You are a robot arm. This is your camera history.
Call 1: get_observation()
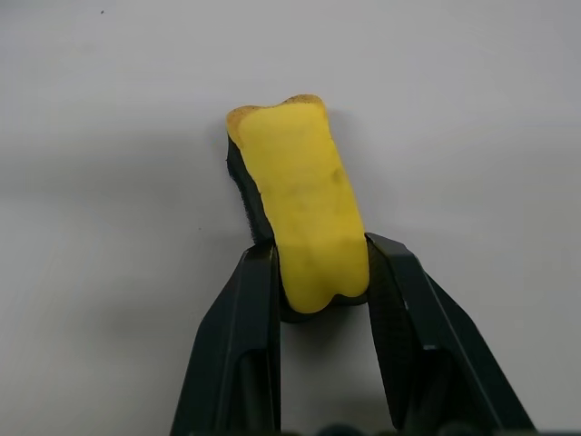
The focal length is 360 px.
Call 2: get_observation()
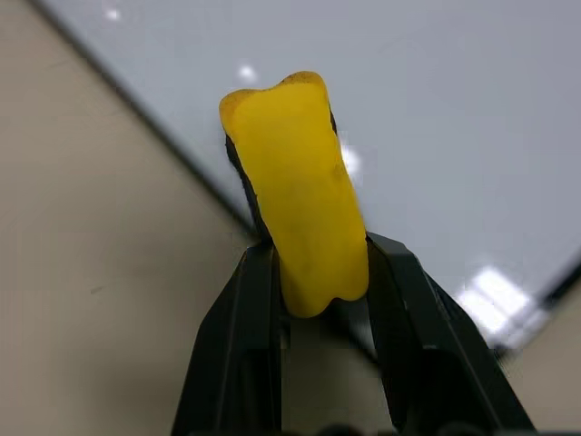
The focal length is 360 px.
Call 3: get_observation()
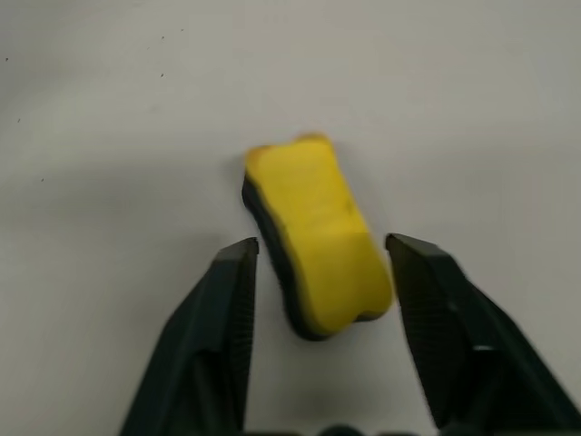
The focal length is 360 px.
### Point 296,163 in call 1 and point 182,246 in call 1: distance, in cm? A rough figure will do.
4 centimeters

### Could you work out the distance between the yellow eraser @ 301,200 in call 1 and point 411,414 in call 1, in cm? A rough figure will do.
5 centimeters

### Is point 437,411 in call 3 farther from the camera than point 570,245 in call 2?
no

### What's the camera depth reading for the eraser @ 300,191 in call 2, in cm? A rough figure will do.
9 centimeters

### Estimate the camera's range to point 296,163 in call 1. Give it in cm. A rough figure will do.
10 centimeters

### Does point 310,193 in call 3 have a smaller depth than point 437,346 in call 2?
no

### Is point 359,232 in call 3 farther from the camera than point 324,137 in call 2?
yes

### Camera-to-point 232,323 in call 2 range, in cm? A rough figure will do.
7 centimeters

